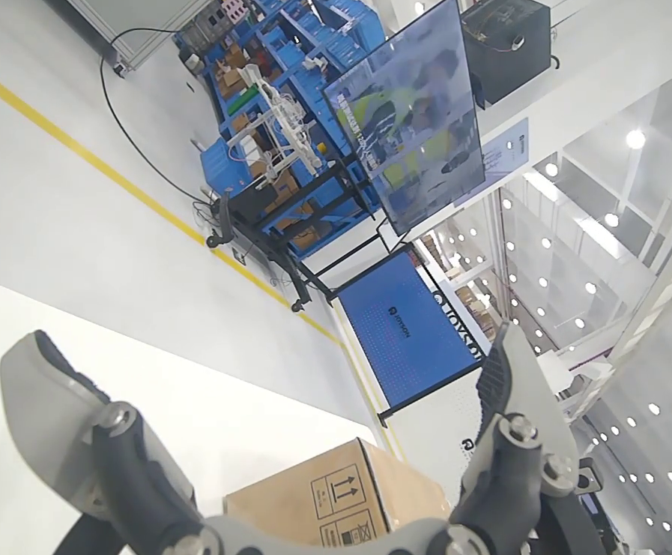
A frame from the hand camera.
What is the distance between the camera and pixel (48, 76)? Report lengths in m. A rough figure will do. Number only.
1.7

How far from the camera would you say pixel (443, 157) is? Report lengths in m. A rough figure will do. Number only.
2.6

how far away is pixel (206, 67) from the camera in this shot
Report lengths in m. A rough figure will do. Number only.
4.8

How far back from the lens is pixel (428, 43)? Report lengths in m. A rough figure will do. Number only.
2.0

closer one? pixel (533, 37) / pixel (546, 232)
pixel (533, 37)

